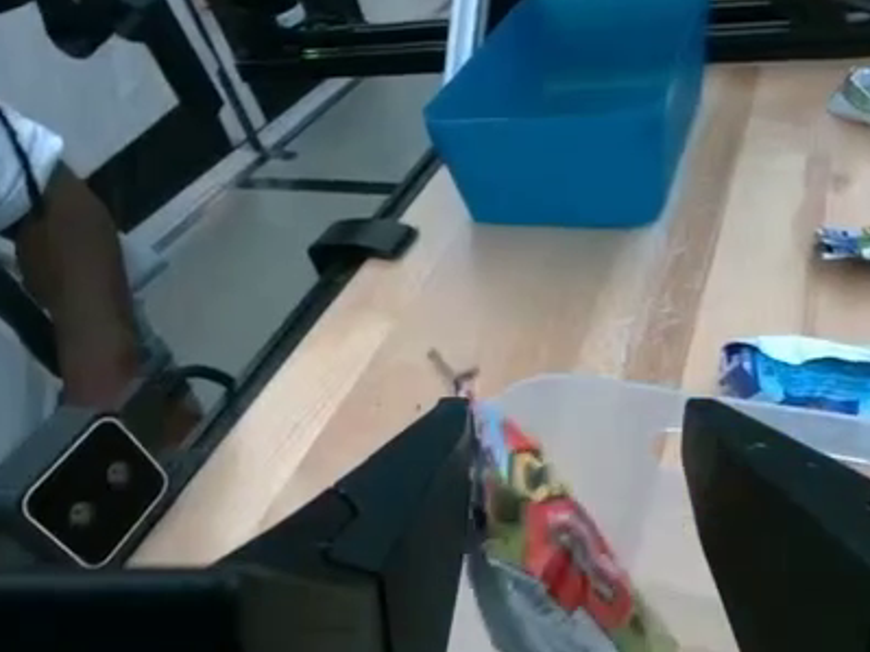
Prompt: What's the distance from the claw tips to the red-and-green granola bar at x=541, y=528? Report lengths in centimetres. Use a full sentence.
Response: The gap from the gripper tips to the red-and-green granola bar at x=541, y=528 is around 1.9 cm.

